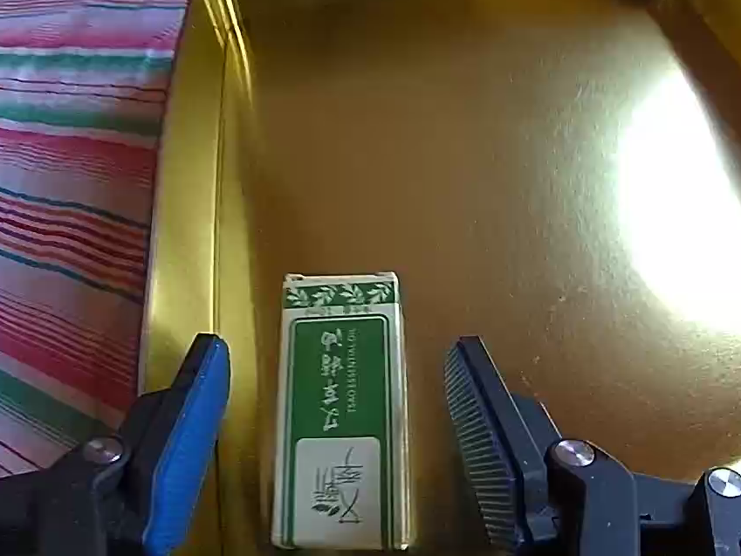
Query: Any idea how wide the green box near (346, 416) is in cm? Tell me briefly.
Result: Somewhere near 3.1 cm.
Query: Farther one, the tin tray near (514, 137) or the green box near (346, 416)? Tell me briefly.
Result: The tin tray lies farther out.
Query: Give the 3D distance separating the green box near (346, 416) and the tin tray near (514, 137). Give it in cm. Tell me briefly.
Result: It's about 13.9 cm.
